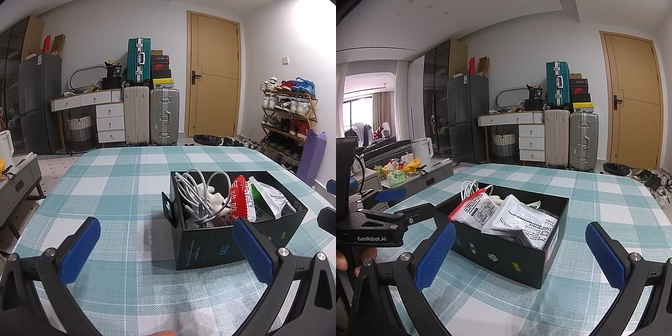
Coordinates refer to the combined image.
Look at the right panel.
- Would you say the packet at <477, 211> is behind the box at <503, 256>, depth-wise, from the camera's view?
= yes
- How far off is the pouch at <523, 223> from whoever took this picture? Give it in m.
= 0.18
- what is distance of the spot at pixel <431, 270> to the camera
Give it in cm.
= 7
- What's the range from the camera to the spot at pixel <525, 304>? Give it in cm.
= 13
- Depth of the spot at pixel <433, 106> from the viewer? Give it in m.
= 2.67
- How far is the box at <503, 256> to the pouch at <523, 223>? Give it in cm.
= 5
